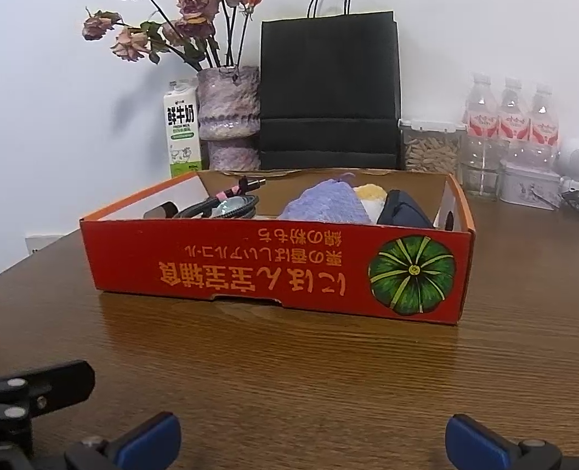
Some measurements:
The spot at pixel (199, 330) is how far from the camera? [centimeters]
29.0 cm.

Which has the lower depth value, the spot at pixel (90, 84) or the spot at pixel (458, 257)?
The spot at pixel (458, 257).

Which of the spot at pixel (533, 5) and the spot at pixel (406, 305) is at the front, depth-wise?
The spot at pixel (406, 305).

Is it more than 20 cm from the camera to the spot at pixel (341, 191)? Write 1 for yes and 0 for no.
1

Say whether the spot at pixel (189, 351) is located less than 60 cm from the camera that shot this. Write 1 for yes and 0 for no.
1

